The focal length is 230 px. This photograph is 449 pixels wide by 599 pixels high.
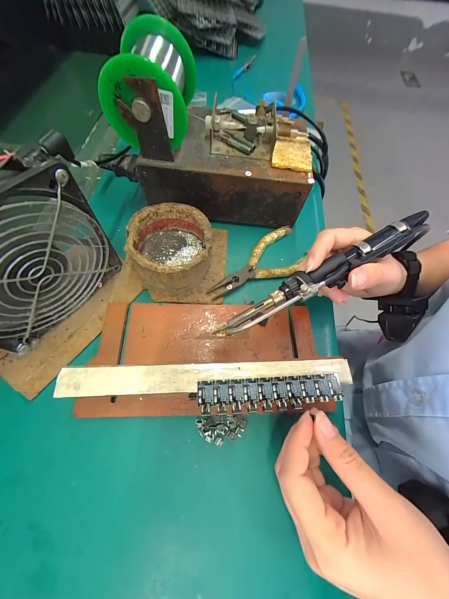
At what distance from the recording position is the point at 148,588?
0.152m

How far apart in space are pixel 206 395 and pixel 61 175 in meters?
0.172

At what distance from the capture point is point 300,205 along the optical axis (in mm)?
255

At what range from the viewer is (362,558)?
0.115 metres

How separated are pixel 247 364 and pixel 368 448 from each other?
204 mm

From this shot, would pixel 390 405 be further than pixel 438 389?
Yes

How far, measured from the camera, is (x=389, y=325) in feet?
0.789

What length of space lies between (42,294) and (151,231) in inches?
4.91

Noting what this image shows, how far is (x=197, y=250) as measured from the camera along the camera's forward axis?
26.0 centimetres

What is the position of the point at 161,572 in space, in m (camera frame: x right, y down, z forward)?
(-0.043, 0.185, 0.155)

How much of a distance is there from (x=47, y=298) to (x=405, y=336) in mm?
337

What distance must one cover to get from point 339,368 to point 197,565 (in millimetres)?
170

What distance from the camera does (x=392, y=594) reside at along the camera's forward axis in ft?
0.368

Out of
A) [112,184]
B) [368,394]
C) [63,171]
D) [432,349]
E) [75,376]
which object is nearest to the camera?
[63,171]

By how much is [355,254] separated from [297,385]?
118 millimetres

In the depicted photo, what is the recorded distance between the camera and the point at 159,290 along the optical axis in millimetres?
239

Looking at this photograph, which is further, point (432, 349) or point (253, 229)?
point (253, 229)

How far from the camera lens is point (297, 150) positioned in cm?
24.2

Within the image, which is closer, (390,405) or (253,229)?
(390,405)

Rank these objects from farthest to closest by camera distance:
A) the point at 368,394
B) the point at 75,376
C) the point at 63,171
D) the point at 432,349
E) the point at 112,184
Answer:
1. the point at 112,184
2. the point at 368,394
3. the point at 432,349
4. the point at 75,376
5. the point at 63,171

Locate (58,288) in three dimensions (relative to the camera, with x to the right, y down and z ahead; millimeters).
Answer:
(-139, -9, 191)

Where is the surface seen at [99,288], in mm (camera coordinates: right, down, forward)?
(-127, -12, 234)

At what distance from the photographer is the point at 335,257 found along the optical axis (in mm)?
196
